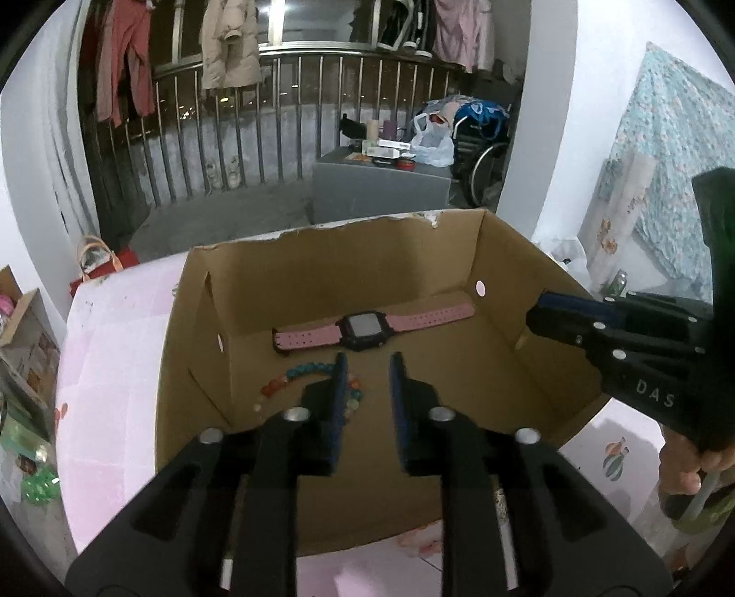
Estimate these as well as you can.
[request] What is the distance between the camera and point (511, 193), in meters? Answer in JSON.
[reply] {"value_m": 1.202}
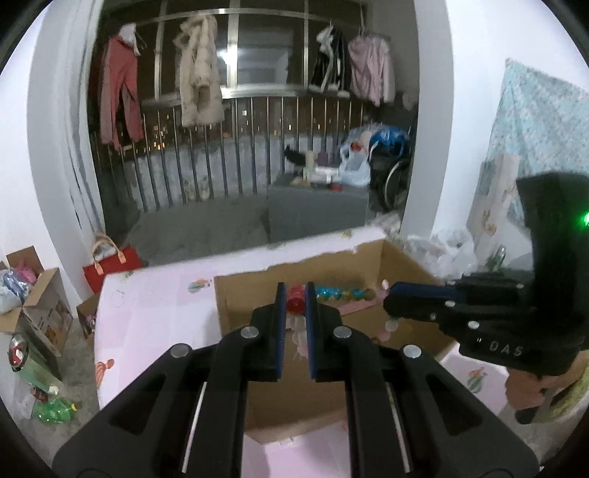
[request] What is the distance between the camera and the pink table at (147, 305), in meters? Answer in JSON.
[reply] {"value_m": 0.374}
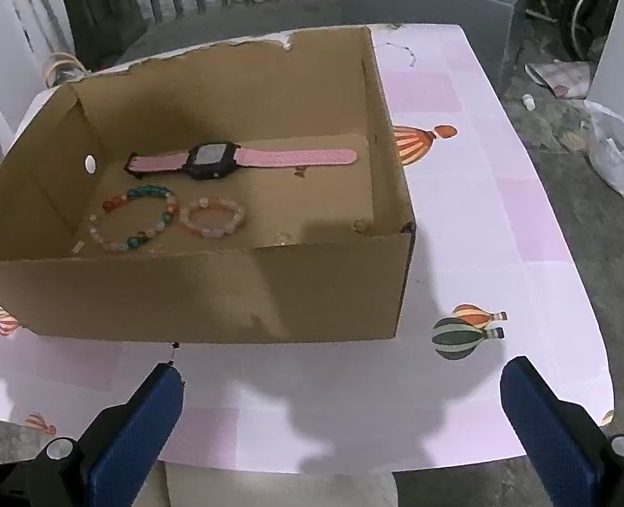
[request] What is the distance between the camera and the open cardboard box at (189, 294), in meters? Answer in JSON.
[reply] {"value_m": 0.205}
